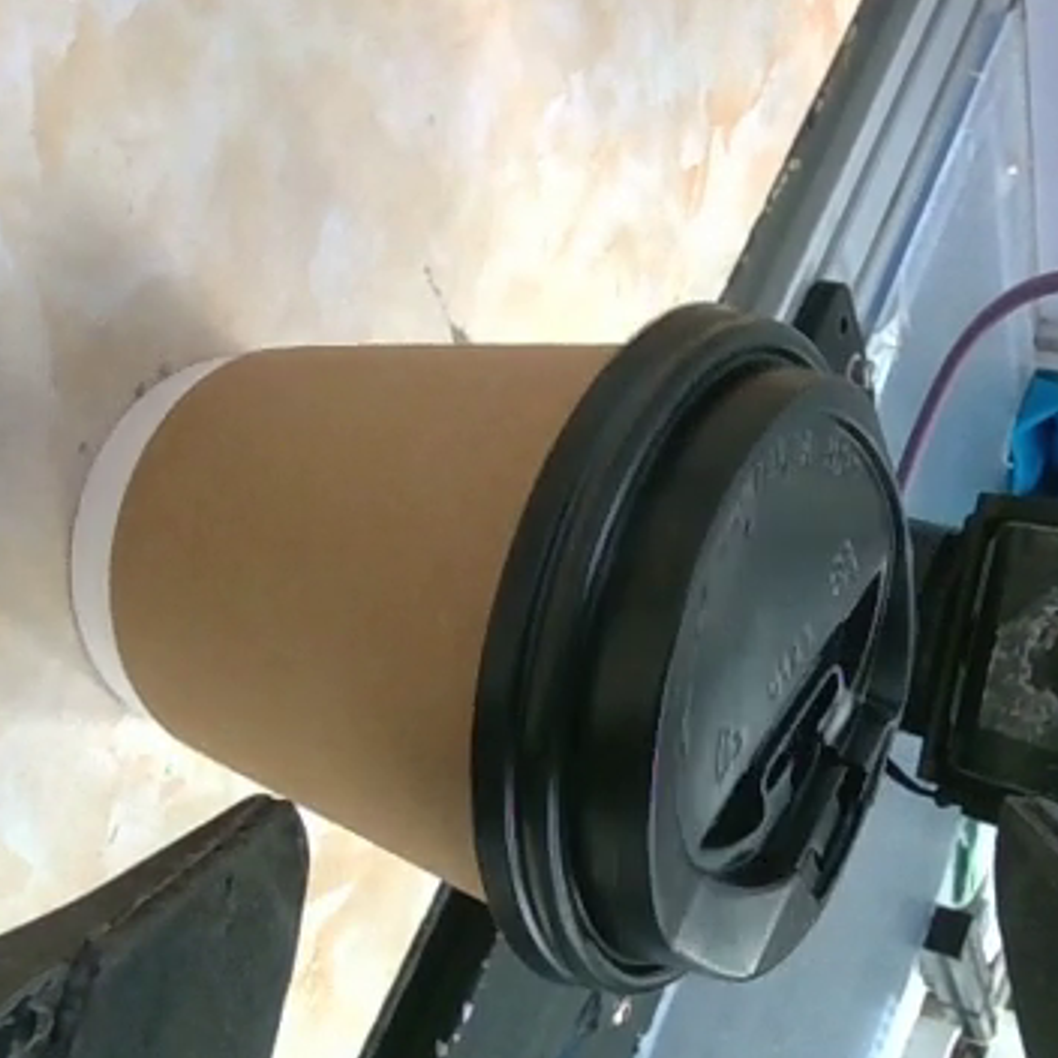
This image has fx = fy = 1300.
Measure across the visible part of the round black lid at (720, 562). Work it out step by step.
True span ≈ 8.5 cm
Endpoints: (614, 990), (780, 325)
Span in pixels = √((780 - 614)² + (990 - 325)²) = 685 px
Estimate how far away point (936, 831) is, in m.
0.759
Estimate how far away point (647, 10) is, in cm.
29.1
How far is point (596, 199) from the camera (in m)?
0.290
